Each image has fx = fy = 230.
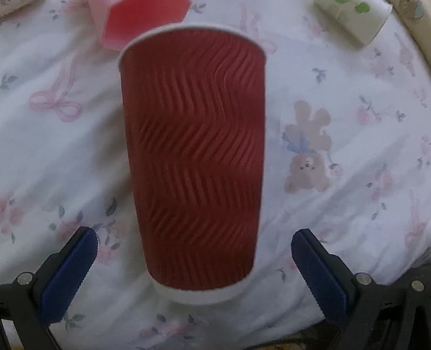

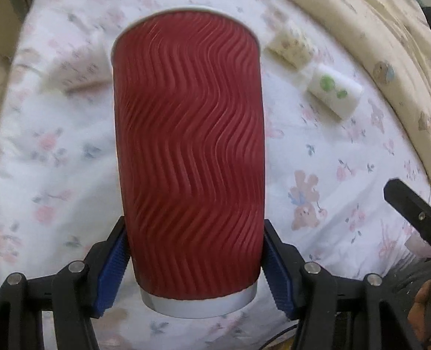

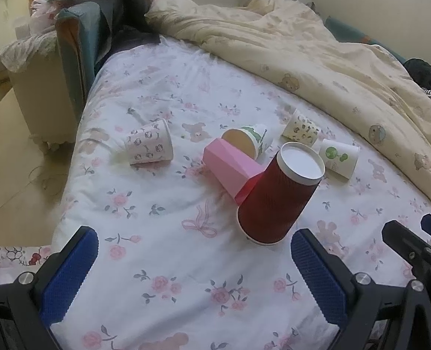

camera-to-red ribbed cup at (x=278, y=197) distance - 25.6cm
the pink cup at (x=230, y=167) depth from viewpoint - 32.4cm
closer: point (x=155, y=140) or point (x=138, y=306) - point (x=138, y=306)
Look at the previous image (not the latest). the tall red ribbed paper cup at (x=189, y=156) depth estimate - 7.6cm
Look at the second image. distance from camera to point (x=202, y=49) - 7.6cm
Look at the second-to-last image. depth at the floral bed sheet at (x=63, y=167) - 20.6cm
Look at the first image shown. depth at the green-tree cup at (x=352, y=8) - 16.2cm
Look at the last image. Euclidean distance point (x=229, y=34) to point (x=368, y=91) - 53.3cm
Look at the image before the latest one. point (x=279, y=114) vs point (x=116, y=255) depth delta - 22.6cm
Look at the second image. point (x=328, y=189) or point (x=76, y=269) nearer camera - point (x=76, y=269)
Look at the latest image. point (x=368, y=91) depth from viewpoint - 61.4cm
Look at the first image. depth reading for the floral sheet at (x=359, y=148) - 19.0cm
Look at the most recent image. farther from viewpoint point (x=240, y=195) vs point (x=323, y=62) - point (x=323, y=62)
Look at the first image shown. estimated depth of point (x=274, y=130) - 17.3cm
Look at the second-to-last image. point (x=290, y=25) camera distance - 29.2cm
